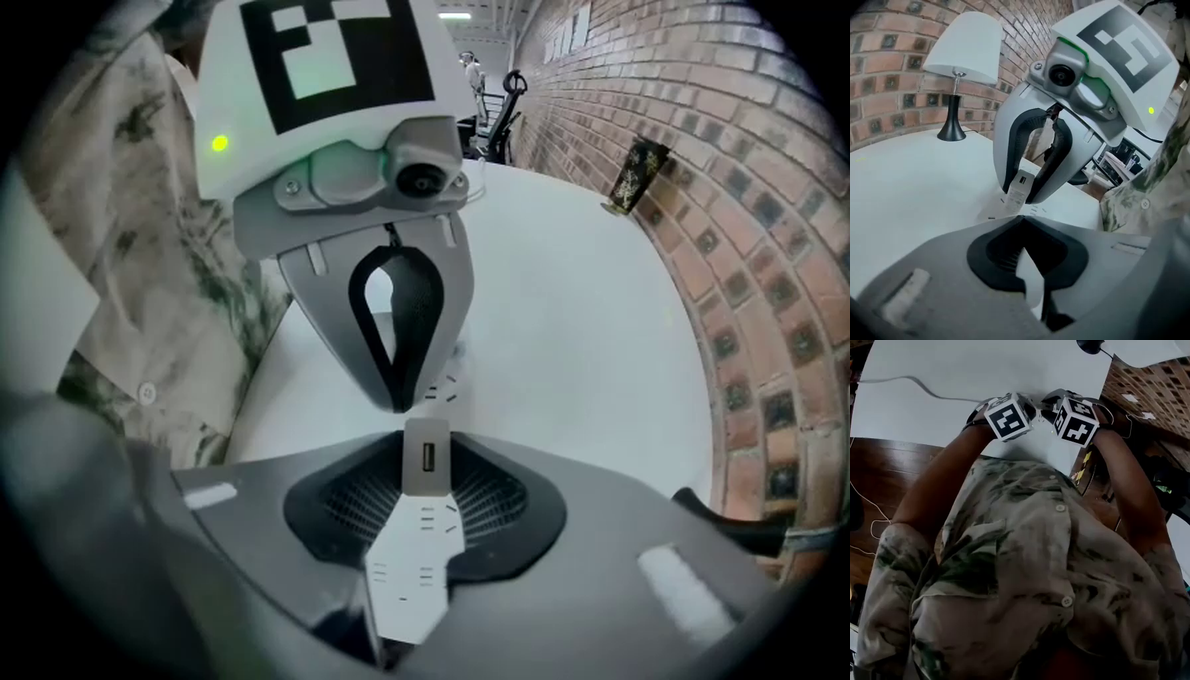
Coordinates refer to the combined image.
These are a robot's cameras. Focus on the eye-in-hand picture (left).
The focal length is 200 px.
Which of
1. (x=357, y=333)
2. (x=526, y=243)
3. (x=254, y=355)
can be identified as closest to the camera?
(x=357, y=333)

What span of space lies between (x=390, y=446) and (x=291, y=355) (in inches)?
6.38

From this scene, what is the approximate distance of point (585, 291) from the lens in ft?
0.68

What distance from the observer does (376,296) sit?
0.661ft

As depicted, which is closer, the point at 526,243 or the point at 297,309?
the point at 297,309

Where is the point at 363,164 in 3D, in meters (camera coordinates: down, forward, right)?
(-0.079, 0.074, -0.030)

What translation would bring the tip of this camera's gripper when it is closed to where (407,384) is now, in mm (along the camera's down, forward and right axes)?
(-22, 17, -7)

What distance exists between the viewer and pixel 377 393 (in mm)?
117

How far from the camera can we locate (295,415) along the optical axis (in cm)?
14.9

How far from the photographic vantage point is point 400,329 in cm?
13.6

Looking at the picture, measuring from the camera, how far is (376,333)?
11.3 cm

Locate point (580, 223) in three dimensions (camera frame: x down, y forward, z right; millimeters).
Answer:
(-198, 278, 272)

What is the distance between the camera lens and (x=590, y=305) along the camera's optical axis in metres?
0.20

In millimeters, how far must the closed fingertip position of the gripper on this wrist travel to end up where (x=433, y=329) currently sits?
58

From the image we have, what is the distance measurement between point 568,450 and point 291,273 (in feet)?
0.75

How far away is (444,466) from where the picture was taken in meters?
0.07

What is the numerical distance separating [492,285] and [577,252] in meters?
0.16

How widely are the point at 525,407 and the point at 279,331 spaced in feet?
0.83

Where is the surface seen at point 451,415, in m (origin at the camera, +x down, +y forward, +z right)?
(0.062, 0.147, 0.018)

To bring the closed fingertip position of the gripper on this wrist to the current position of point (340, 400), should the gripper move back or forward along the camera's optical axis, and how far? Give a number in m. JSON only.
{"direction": "forward", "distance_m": 0.049}

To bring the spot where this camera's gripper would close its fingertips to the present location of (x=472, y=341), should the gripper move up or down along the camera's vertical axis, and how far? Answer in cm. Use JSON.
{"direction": "up", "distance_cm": 4.8}

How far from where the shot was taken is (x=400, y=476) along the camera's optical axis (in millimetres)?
75

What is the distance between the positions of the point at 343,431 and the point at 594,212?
1.830 ft

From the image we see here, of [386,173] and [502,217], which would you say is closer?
[386,173]

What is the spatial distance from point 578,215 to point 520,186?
131 millimetres

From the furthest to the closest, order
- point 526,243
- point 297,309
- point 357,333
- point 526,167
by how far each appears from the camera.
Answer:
point 526,167 → point 526,243 → point 297,309 → point 357,333
